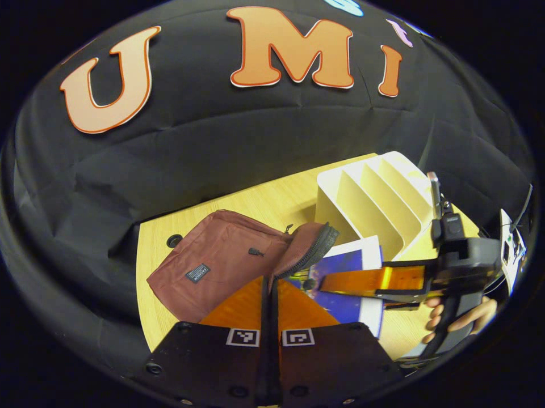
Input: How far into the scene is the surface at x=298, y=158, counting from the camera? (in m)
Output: That's 0.604 metres.
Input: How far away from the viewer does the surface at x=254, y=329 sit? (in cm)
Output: It's about 7.0 centimetres away.
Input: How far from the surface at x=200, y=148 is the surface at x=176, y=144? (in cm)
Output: roughly 6.4 centimetres
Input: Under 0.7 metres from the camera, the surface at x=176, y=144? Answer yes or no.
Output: Yes
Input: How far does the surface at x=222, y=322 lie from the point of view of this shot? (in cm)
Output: About 7.4 centimetres from the camera.
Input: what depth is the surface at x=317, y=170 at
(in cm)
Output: That's 70.0 centimetres.
